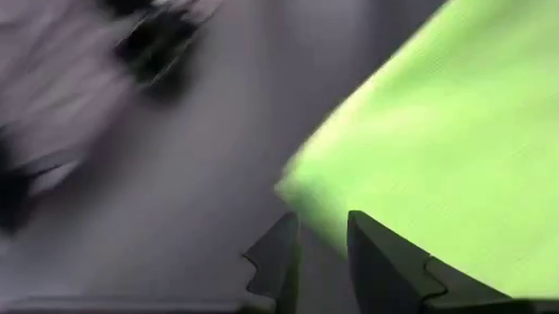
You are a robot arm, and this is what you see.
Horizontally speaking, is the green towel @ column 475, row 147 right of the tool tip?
Yes
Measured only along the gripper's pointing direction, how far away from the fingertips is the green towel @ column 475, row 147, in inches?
2.8
